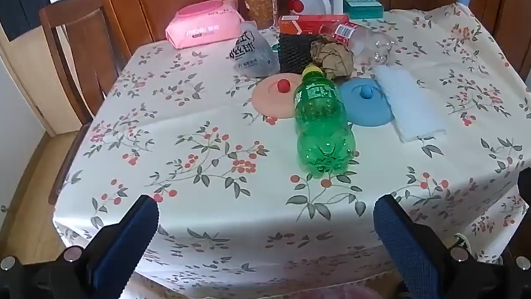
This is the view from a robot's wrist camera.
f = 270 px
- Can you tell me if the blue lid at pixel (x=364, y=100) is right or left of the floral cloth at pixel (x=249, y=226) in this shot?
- Right.
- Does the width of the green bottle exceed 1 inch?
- Yes.
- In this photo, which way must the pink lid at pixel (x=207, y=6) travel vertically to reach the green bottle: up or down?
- Down.
